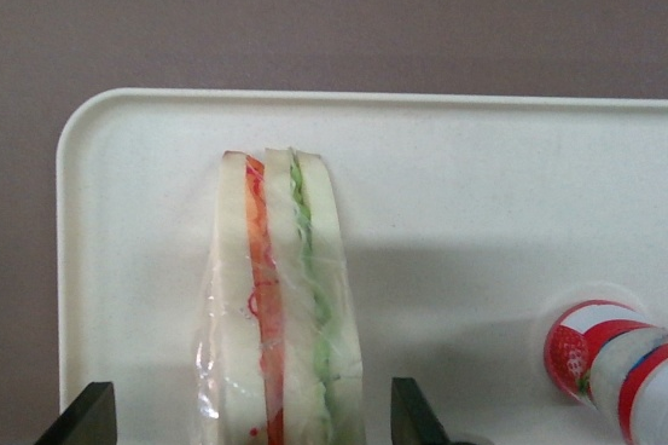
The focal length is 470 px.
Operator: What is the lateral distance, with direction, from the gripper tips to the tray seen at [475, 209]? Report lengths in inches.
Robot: Right: 4 inches
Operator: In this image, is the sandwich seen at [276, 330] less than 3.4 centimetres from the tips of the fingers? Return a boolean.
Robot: True
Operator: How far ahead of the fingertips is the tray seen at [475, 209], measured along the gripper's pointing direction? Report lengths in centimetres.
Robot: Roughly 6 centimetres
